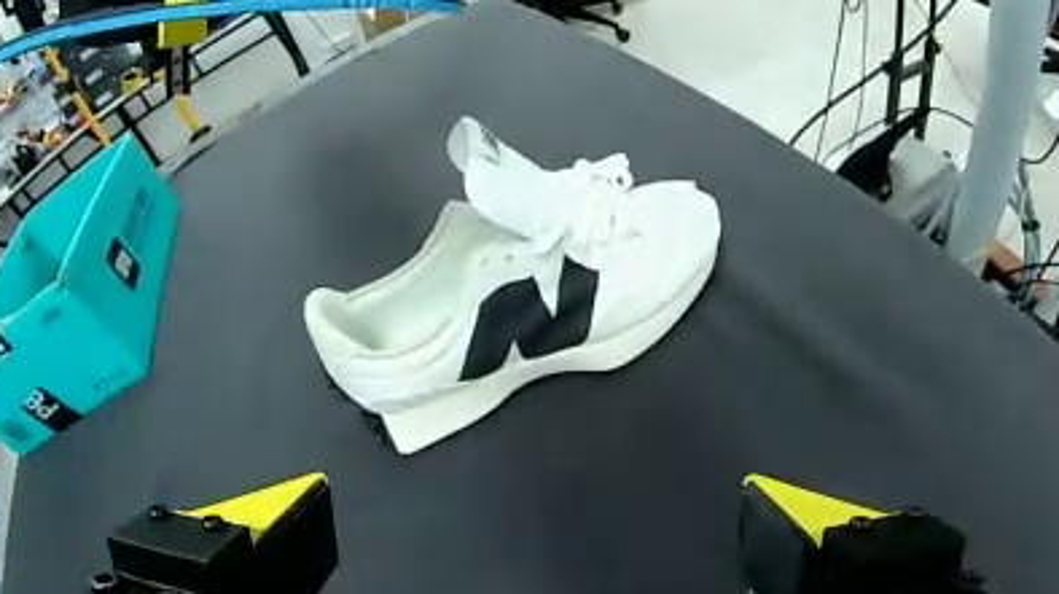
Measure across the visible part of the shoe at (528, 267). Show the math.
Real size ≈ 24.6 cm
Edge pixels: (387, 429), (624, 158)
Size in pixels = √((624 − 387)² + (429 − 158)²) = 360 px
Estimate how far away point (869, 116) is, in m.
1.692
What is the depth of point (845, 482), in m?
0.275
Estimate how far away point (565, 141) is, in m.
0.587
